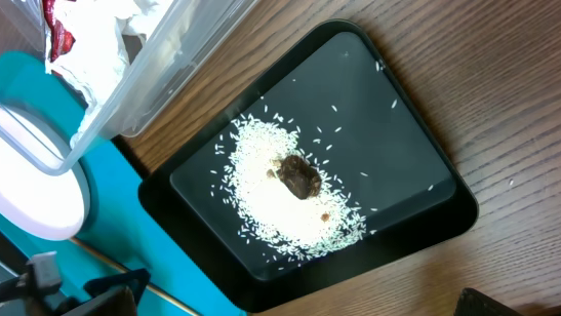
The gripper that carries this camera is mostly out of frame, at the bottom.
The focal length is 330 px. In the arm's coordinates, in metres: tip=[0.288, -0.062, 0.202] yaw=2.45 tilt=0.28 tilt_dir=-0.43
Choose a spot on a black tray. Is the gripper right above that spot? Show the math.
Black tray: at (384, 143)
Going straight down, the gripper lands at: (363, 109)
Error right in the picture ≈ 0.020 m
Error up in the picture ≈ -0.027 m
Picture right, in the arm's axes = (cos(yaw), sin(yaw)) = (cos(2.45), sin(2.45)) = (-0.770, 0.638)
Picture up, in the arm's axes = (-sin(yaw), cos(yaw)) = (-0.638, -0.770)
Move = error right × picture right + error up × picture up = 0.020 × (-0.770, 0.638) + (-0.027) × (-0.638, -0.770) = (0.002, 0.034) m
New position = tip + move = (0.288, -0.062) + (0.002, 0.034) = (0.290, -0.028) m
Distance to move = √(0.002² + 0.034²) = 0.034 m
Lined up (within 0.02 m)? 0.034 ≥ 0.02, so no
